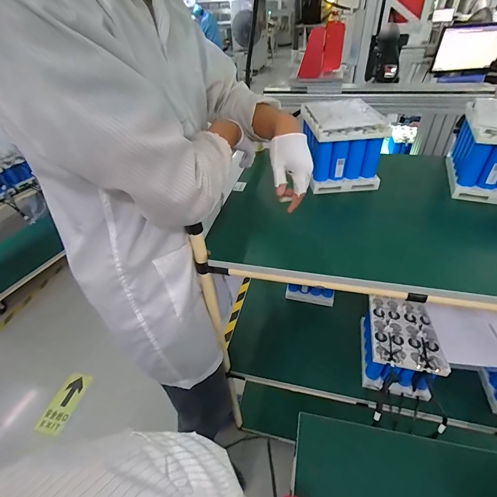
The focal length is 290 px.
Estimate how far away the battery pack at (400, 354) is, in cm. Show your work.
Edges: (405, 300), (405, 397)
Actual size: about 28.7 cm
Apparent size = 397 - 300 = 97 px
Distance from the camera = focal length * actual size / apparent size = 290 * 28.7 / 97 = 85.8 cm
